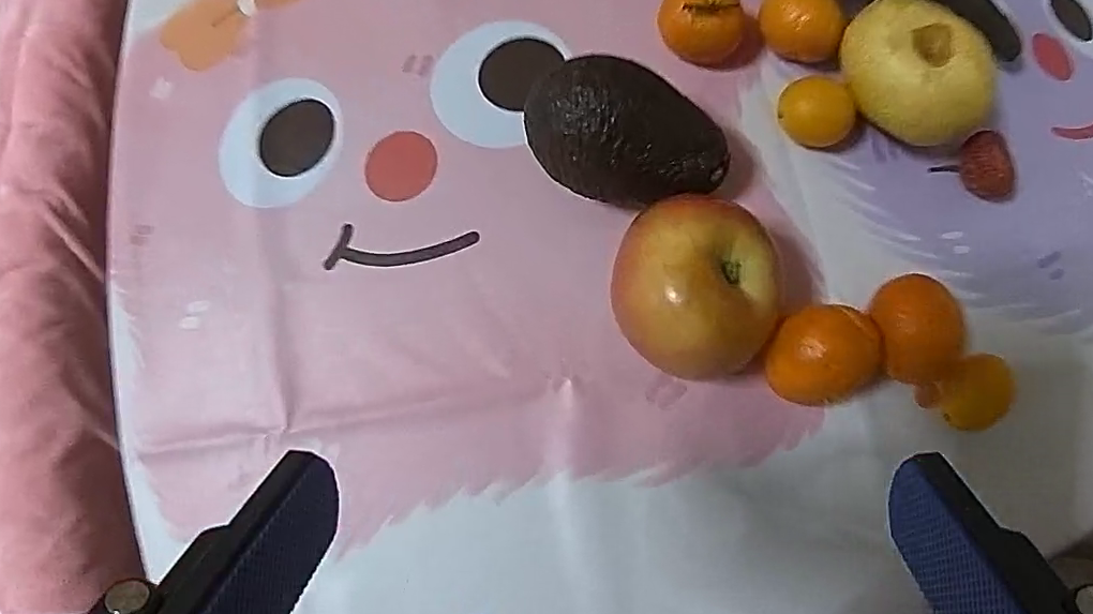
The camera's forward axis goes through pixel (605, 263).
### In meters, what is the displacement from the camera's optical center to the red apple? Use the axes x right, y up, z backward.
(0.029, -0.001, -0.215)

### camera frame is x right, y up, z backward. where is the dark avocado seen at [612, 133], in meters?
(0.002, 0.050, -0.234)

